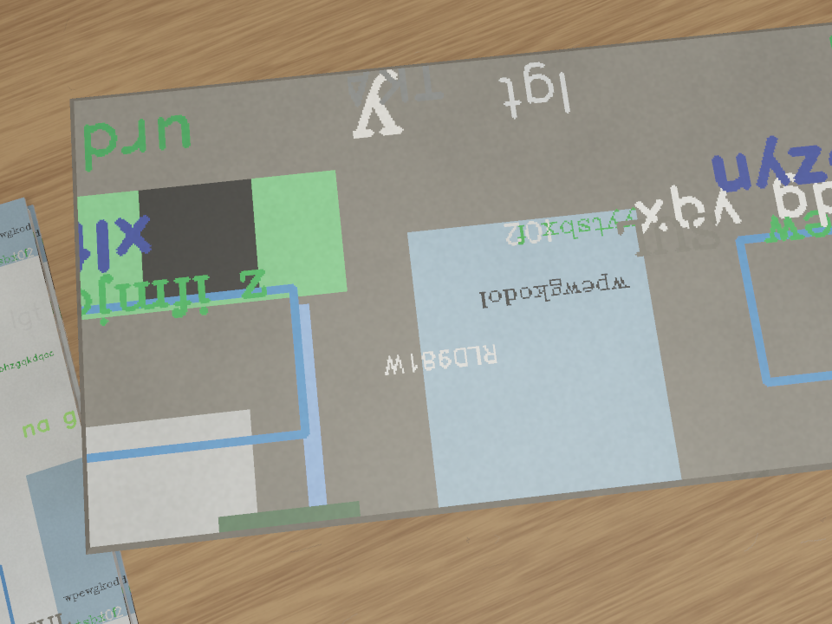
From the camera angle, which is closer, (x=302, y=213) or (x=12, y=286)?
(x=302, y=213)

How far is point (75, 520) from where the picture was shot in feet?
1.020

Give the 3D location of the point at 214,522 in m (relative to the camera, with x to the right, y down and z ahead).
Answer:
(-0.024, 0.025, 0.110)

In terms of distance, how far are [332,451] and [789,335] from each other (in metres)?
0.058

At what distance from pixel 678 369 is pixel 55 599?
0.847ft

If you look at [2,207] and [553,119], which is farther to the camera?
[2,207]

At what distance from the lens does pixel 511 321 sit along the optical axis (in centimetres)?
11.6

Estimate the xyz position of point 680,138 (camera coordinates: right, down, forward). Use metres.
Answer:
(0.034, -0.023, 0.121)

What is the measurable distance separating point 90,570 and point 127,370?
22.1 cm

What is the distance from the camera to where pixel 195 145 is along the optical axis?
0.121 meters

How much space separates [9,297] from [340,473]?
25.5 cm

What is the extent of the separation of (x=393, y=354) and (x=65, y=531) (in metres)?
0.236

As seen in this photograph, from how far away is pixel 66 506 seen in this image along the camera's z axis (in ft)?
1.024

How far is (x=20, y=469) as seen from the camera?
0.315 meters

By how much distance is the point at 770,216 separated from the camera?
119mm

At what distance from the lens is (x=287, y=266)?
0.384ft

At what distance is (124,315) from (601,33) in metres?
0.288

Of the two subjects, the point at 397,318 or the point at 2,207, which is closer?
the point at 397,318

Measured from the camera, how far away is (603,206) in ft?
0.391

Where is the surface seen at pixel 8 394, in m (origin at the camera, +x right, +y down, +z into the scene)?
(-0.140, 0.028, 0.320)

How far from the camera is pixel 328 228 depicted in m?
0.118
